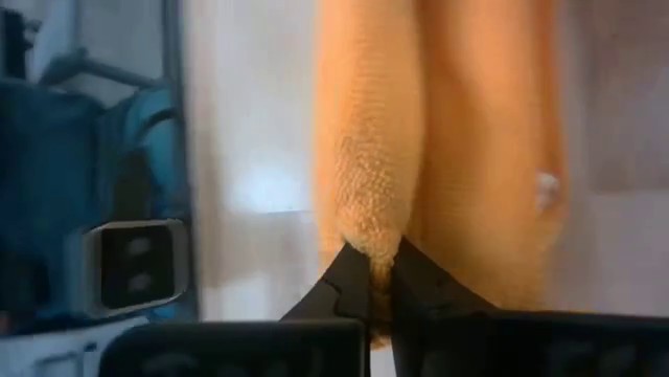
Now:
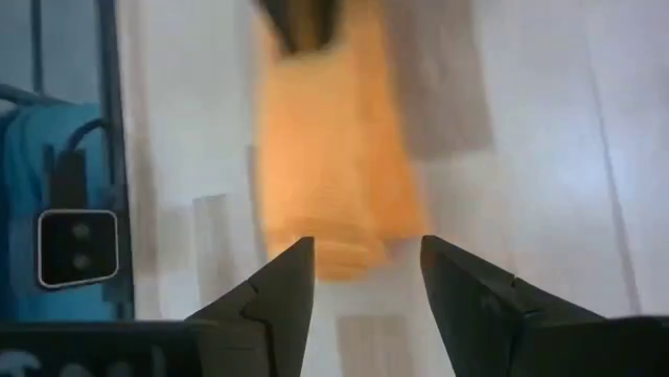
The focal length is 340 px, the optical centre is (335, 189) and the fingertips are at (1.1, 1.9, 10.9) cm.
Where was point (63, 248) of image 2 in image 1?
[120, 268]
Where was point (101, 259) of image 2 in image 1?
[162, 278]
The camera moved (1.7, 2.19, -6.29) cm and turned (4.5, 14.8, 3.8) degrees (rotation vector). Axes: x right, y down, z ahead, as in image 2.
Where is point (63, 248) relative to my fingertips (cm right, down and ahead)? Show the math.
Match in image 1: (120, 268)
Lens distortion: small
Corrected for the turn = (120, 268) rotated by (-4.5, -14.8, -3.8) degrees = (-31, 342)
Disparity in x = -31 - 63 = -94 px
Pixels from centre = -31 - 335 = -366 px
Depth = (focal length * move right - pixels from centre * move ahead) / disparity = (340 * 1.7 - (-366) * (-6.29)) / (-94) = (578 - 2302.14) / (-94) = -1724.14 / (-94) = 18.3 cm
Right of the camera ≈ -14.9 cm
Down from the camera ≈ 3.2 cm
Offset = (right, down, depth) - fingertips = (-14.9, 3.2, 18.3) - (1.1, 1.9, 10.9) = (-16.0, 1.3, 7.4) cm
Is that point where the fingertips would close? no
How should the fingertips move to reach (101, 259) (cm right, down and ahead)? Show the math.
Match in image 1: (162, 278)
Lens distortion: small
Corrected for the turn = (162, 278) rotated by (-4.5, -14.8, -3.8) degrees = (33, 345)
Disparity in y = 345 - 259 = 86 px
Pixels from centre = 345 - 189 = 156 px
Depth = (focal length * move down - pixels from centre * move ahead) / disparity = (340 * 2.19 - 156 * (-6.29)) / 86 = (744.6 - (-981.24)) / 86 = 1725.84 / 86 = 20.1 cm
Right of the camera ≈ -14.0 cm
Down from the camera ≈ 4.1 cm
Offset = (right, down, depth) - fingertips = (-14.0, 4.1, 20.1) - (1.1, 1.9, 10.9) = (-15.1, 2.2, 9.2) cm
Is that point where the fingertips would close? no
